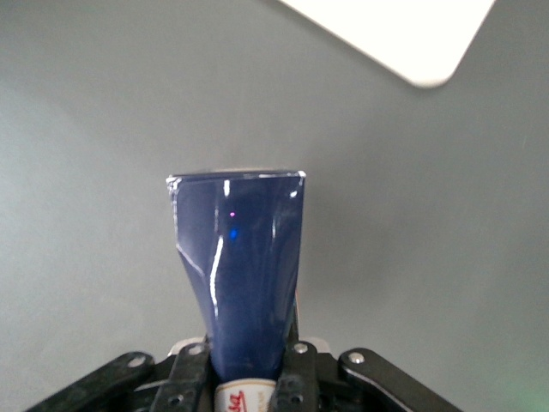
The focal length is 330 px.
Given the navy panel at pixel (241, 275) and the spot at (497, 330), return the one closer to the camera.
the navy panel at pixel (241, 275)
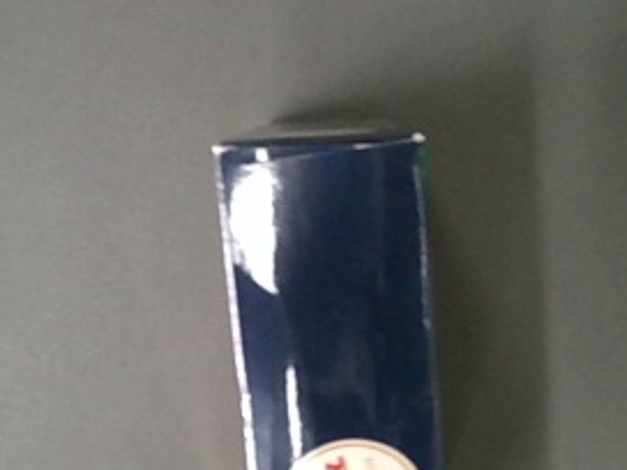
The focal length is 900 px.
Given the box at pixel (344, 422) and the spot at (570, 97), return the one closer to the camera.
the box at pixel (344, 422)
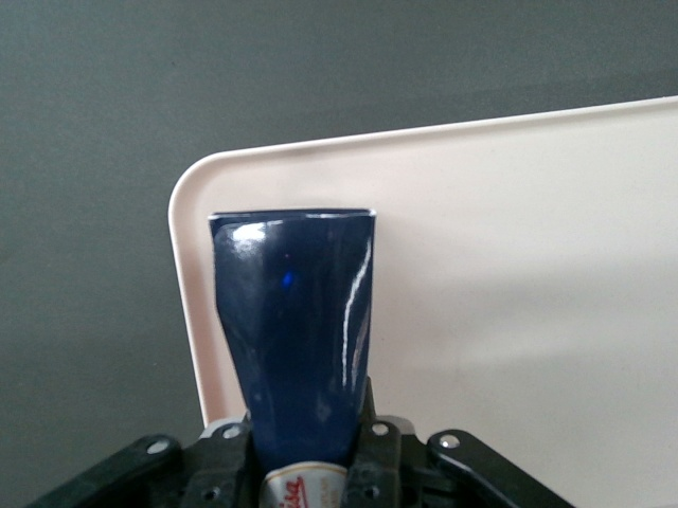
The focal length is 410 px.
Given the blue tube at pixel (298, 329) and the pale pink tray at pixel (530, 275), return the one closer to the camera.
the blue tube
